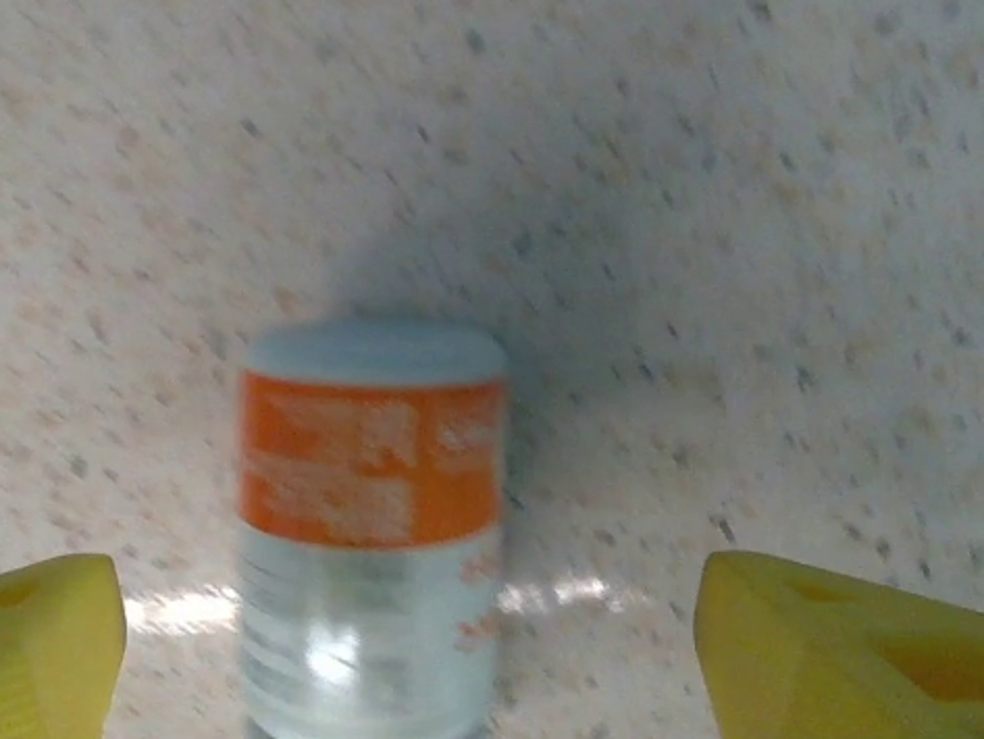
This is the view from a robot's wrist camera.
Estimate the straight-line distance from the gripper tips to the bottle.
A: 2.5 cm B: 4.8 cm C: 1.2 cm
A: 2.5 cm

